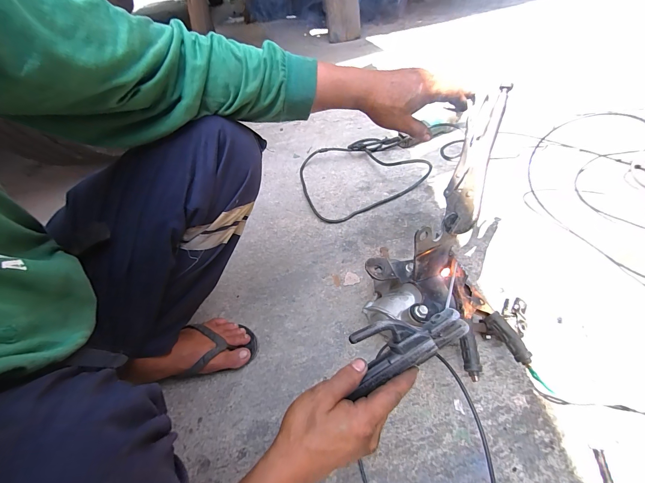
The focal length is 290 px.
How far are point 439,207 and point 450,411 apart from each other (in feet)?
1.602

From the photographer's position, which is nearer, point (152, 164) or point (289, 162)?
point (152, 164)

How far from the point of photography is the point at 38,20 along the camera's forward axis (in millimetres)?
200

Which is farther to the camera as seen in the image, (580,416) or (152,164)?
(580,416)

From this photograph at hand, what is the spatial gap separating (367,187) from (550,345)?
1.838 feet

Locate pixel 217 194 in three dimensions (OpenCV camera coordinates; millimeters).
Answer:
(-126, -57, 346)

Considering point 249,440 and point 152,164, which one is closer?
point 152,164

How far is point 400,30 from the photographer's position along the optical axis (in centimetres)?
227.4

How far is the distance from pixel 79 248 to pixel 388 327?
13.76 inches

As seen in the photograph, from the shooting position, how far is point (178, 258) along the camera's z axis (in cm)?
38.1

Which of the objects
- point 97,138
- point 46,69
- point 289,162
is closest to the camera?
point 46,69

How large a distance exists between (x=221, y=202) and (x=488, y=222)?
63.6 cm

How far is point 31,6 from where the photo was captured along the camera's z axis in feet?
0.646

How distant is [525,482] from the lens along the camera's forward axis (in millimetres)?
379

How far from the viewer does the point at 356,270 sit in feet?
2.104

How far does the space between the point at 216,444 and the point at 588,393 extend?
0.574 m

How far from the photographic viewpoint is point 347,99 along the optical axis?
36.9 cm

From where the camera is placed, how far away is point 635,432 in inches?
15.85

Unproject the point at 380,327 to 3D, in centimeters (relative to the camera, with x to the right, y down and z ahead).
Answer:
(6.2, 9.3, 30.9)

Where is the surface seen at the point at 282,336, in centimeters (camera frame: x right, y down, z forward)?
(-7.6, 18.2, 55.2)

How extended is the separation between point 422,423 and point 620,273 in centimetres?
50.9

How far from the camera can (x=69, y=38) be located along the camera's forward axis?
0.216m

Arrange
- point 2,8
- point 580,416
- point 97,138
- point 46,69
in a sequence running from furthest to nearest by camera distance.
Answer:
1. point 580,416
2. point 97,138
3. point 46,69
4. point 2,8
